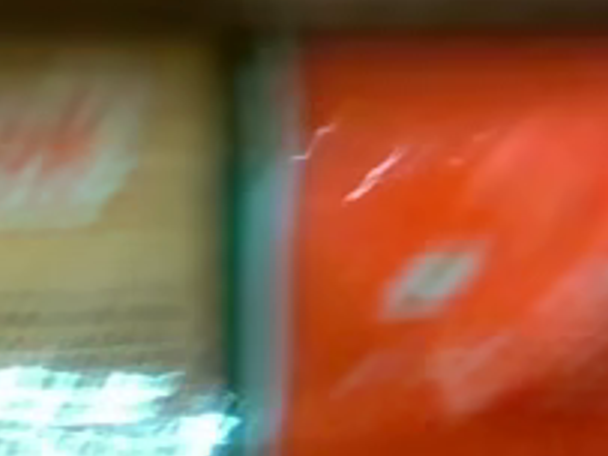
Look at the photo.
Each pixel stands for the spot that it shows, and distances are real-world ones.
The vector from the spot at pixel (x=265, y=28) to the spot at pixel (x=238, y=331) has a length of 1.4 in.
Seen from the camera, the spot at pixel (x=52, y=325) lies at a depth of 4.2 in.
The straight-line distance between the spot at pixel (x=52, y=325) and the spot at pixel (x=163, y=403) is 0.7 in.
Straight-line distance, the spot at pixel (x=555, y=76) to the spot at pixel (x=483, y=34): 0.3 in.
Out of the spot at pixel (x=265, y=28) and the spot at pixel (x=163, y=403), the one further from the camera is the spot at pixel (x=163, y=403).
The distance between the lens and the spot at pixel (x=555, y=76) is 3.9 in.
